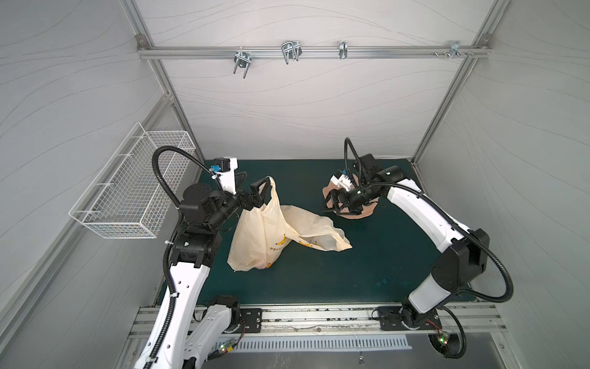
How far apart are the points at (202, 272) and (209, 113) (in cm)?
80.4
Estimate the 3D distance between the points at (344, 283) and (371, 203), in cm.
35.1
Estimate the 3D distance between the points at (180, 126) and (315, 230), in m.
0.82
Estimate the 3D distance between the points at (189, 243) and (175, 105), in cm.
76.2
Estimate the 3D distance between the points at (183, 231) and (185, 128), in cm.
74.4
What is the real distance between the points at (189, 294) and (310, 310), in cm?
49.3
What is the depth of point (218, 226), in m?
0.53
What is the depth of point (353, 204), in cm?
69.7
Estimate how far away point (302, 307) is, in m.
0.78
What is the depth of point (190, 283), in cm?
43.1
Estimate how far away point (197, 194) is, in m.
0.47
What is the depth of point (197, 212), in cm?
45.0
